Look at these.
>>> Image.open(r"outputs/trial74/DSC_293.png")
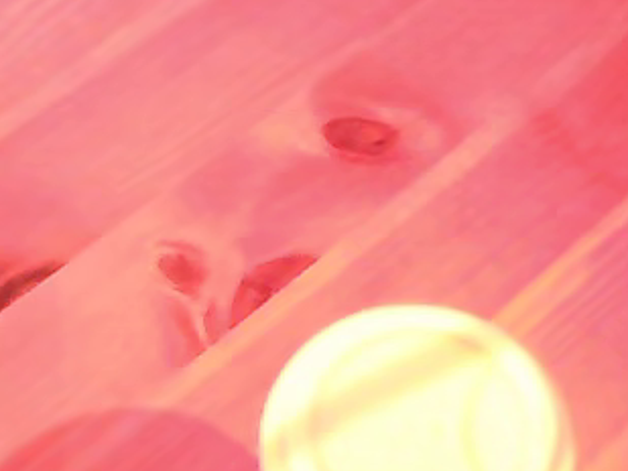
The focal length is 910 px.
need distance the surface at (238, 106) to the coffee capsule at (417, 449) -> Approximately 20.6 centimeters.
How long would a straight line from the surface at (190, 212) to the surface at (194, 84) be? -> Close to 4.5 centimeters.
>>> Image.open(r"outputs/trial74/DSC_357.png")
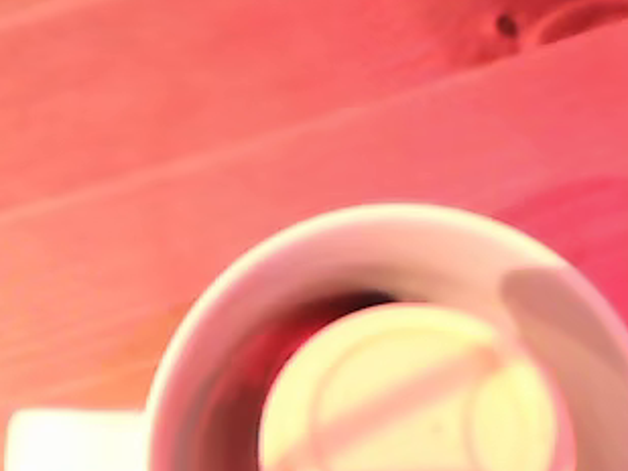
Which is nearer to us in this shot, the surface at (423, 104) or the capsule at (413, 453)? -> The capsule at (413, 453), it seems.
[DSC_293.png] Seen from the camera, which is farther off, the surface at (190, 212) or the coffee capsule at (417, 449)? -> The farther one is the surface at (190, 212).
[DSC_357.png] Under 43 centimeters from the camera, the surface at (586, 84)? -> yes
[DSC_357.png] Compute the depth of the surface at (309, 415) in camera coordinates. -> The surface at (309, 415) sits about 9.9 centimeters away.
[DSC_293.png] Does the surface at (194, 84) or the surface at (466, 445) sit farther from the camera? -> Looks like the surface at (194, 84).
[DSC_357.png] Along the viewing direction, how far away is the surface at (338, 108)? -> About 23.7 centimeters from the camera.
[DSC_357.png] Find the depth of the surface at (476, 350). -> It's about 10.2 centimeters away.
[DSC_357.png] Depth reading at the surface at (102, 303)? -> Roughly 22.5 centimeters.
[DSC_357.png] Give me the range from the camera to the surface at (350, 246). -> Its depth is about 15.4 centimeters.
